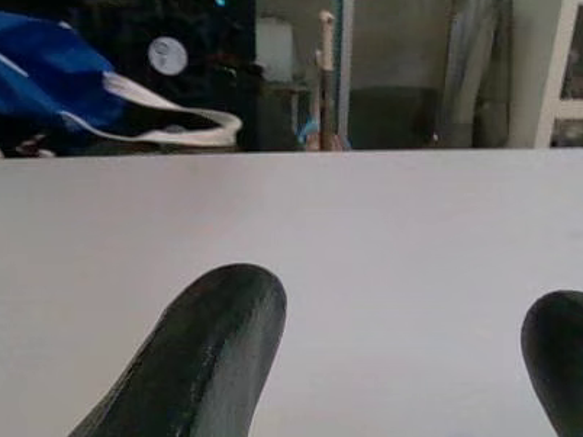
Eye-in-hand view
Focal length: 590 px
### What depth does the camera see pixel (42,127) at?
27 inches.

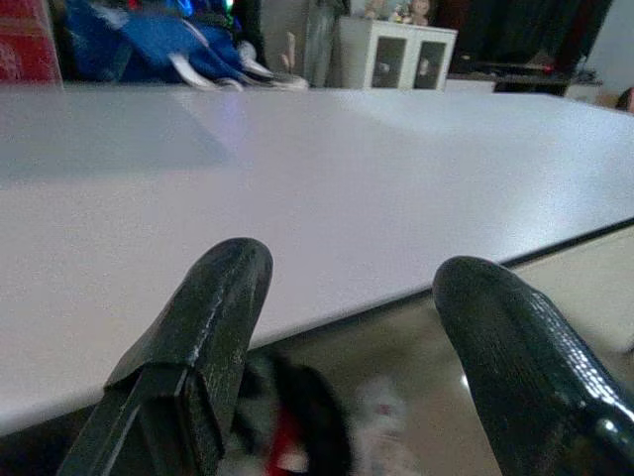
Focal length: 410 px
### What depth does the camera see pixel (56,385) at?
7 inches.

